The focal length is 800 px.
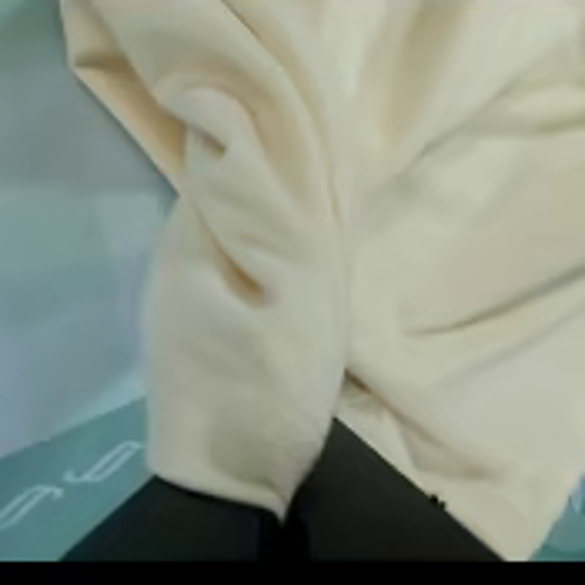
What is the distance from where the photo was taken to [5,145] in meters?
0.245

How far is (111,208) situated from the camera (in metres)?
0.271

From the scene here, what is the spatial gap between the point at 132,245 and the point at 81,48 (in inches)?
2.62

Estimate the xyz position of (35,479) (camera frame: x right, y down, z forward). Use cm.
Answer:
(-8.5, 6.2, 26.5)

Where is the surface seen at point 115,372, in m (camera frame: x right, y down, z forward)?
(-0.062, 0.028, 0.279)

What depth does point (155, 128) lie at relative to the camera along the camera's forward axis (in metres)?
0.268

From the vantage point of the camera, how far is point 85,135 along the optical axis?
26.1 cm

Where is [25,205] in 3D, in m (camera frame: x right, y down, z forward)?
(-0.084, -0.027, 0.251)

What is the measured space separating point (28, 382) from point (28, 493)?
3.7 centimetres

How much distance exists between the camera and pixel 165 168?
272 mm

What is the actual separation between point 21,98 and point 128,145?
39 millimetres

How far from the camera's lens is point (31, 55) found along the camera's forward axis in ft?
0.809

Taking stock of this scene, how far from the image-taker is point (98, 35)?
0.253 metres

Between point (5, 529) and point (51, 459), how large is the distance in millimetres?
26

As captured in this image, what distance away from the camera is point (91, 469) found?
278mm

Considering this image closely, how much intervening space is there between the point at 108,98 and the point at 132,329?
0.259 feet

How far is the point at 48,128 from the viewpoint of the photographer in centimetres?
25.3
